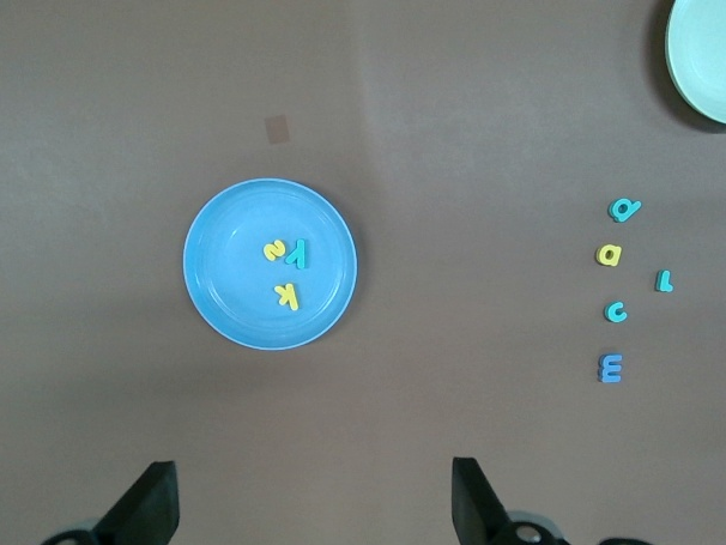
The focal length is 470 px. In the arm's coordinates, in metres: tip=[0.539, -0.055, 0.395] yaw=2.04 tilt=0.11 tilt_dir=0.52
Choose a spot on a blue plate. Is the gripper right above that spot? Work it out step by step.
Blue plate: at (229, 272)
Where the gripper would land: (335, 281)
Gap right in the image ≈ -0.125 m
Gap up in the image ≈ 0.012 m
Image right, in the arm's axes = (cos(yaw), sin(yaw)) = (cos(2.04), sin(2.04)) = (-0.452, 0.892)
Image up, in the arm's axes = (-sin(yaw), cos(yaw)) = (-0.892, -0.452)
Move = gap right * image right + gap up * image up = -0.125 * (-0.452, 0.892) + 0.012 * (-0.892, -0.452) = (0.046, -0.117) m
Goal = tip + move = (0.539, -0.055) + (0.046, -0.117) = (0.585, -0.172) m
Distance to move = sqrt(0.046^2 + (-0.117)^2) = 0.126 m
Lined up (within 0.02 m)? 0.126 >= 0.02, so no
